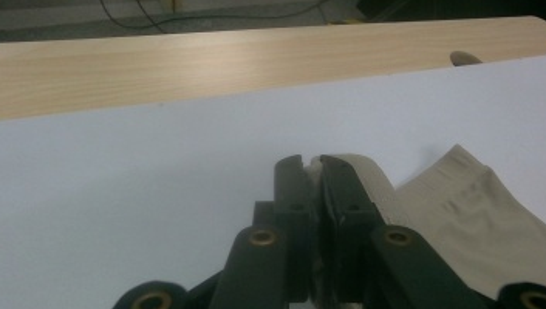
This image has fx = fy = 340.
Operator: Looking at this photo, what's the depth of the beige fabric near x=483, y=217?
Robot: 22.4 cm.
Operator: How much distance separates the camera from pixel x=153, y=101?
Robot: 25.9 cm.
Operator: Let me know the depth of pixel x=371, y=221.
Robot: 7.5 cm.
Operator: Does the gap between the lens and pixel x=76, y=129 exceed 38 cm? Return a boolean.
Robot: False
